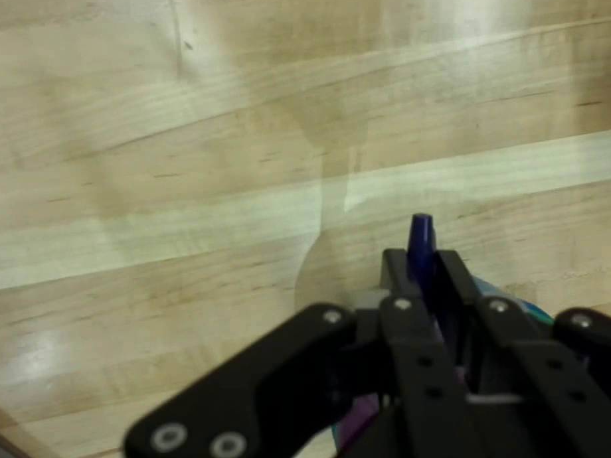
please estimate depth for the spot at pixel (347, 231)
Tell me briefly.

The estimated depth of the spot at pixel (347, 231) from the camera is 9.5in.

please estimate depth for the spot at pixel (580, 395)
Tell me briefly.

The estimated depth of the spot at pixel (580, 395) from the camera is 3.3in.

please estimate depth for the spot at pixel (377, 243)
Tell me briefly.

The estimated depth of the spot at pixel (377, 243) from the camera is 9.6in.

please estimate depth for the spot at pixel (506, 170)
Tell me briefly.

The estimated depth of the spot at pixel (506, 170) from the camera is 9.3in.

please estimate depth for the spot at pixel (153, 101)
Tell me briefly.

The estimated depth of the spot at pixel (153, 101) from the camera is 8.2in.

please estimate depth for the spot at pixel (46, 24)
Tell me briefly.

The estimated depth of the spot at pixel (46, 24) from the camera is 7.6in.

